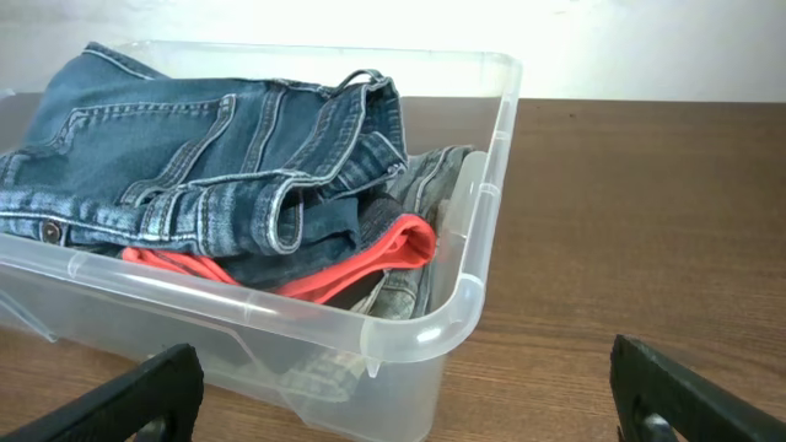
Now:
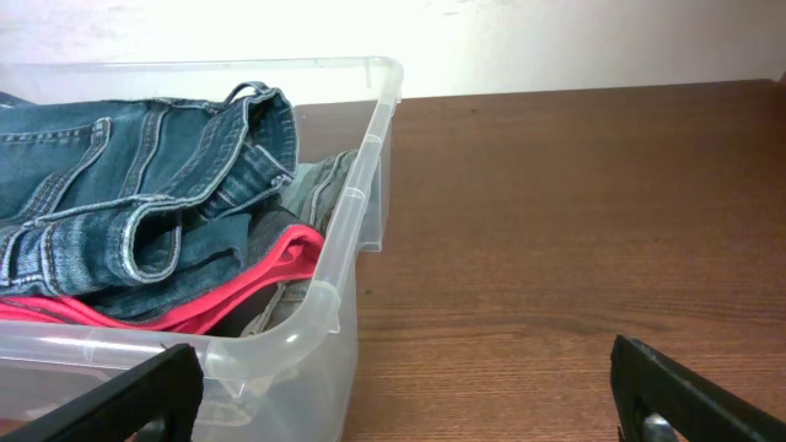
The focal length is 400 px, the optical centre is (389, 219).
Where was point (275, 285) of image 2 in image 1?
[381, 271]
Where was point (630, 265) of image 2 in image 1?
[753, 300]
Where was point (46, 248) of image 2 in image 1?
[202, 211]
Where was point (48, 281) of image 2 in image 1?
[200, 241]
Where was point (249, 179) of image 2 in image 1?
[367, 165]
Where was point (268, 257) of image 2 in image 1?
[379, 243]
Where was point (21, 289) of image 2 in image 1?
[177, 245]
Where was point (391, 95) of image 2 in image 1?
[512, 93]
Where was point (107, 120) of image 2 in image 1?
[233, 97]
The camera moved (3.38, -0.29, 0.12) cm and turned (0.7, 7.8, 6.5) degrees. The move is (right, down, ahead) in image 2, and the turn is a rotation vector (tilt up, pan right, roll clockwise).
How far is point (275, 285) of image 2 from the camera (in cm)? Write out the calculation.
Match in image 1: (381, 271)
Lens distortion: small
With the camera's turn undone = (381, 271) rotated by (-0.7, -7.8, -6.5) degrees = (332, 280)
Parallax in x = 332 − 275 = 57 px
Pixels from centre = 332 − 389 = -57 px
Depth = (focal length × move right − pixels from centre × move ahead) / parallax = (400 × 3.38 − (-57) × 0.12) / 57 = (1352 − (-6.84)) / 57 = 1358.84 / 57 = 23.8 cm
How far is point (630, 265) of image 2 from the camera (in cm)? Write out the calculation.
Match in image 1: (753, 300)
Lens distortion: small
With the camera's turn undone = (753, 300) rotated by (-0.7, -7.8, -6.5) degrees = (671, 262)
Parallax in x = 671 − 630 = 41 px
Pixels from centre = 671 − 389 = 282 px
Depth = (focal length × move right − pixels from centre × move ahead) / parallax = (400 × 3.38 − 282 × 0.12) / 41 = (1352 − 33.84) / 41 = 1318.16 / 41 = 32.2 cm
